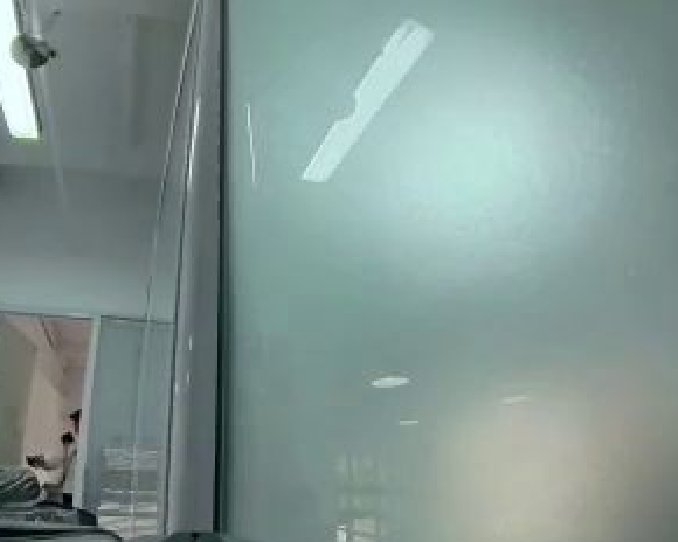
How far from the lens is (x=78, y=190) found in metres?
3.11

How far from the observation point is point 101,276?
290.6 centimetres

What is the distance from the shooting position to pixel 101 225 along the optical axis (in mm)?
3110

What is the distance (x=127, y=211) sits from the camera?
3.29 meters

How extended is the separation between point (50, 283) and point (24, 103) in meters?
1.76

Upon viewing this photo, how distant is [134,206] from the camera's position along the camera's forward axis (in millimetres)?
3346

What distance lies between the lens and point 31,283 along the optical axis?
2.54m

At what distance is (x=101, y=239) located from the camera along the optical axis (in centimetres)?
305.8

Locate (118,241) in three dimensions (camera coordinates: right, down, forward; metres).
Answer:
(-2.136, -0.392, 3.127)

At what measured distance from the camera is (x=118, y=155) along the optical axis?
301.1cm

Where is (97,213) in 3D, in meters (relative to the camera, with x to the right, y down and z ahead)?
(-2.381, -0.718, 3.128)
